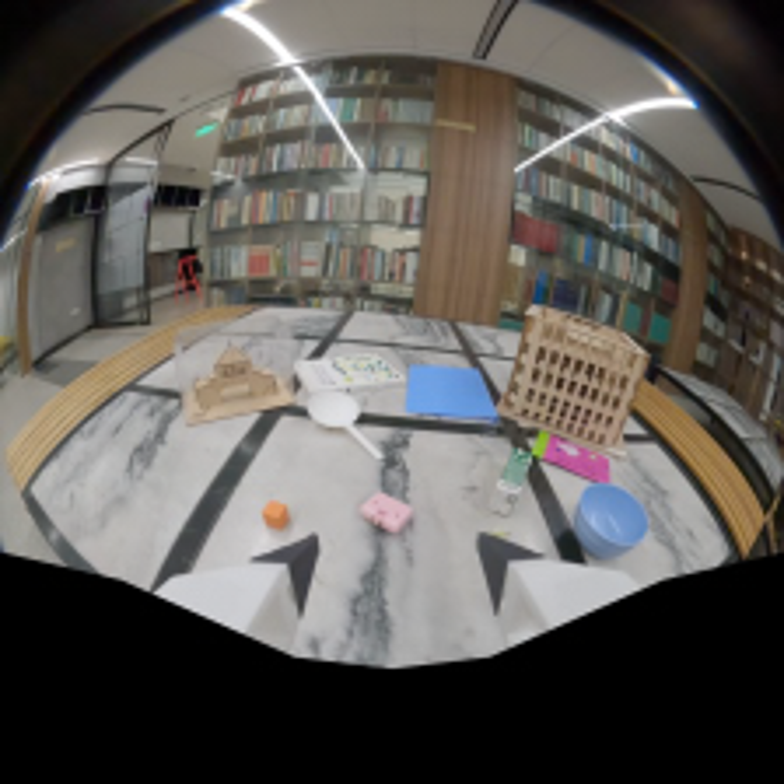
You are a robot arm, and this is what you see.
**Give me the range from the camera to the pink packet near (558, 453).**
about 62 cm

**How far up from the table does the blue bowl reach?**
about 7 cm

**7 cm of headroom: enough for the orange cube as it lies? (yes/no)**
yes

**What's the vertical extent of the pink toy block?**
about 2 cm

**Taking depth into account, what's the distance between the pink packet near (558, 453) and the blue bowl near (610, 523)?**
about 22 cm

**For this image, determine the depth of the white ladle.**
about 69 cm

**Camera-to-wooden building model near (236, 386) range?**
about 69 cm

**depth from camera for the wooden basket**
about 65 cm

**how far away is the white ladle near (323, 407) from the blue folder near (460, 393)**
about 39 cm

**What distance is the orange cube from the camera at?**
about 38 cm

